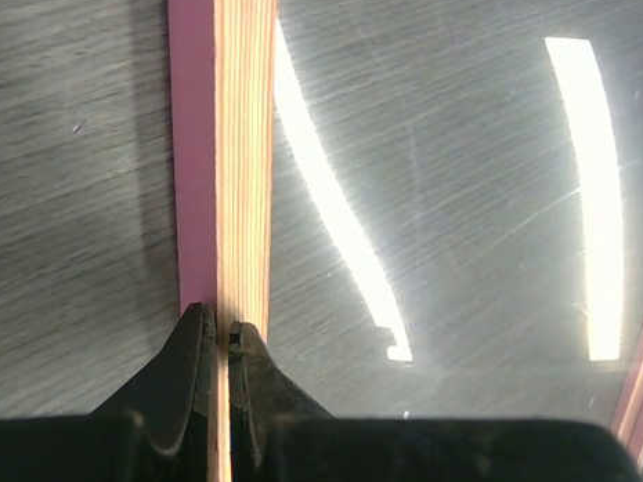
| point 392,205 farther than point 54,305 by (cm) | 6.7 |
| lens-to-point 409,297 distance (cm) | 22.6 |
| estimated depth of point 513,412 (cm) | 31.9 |
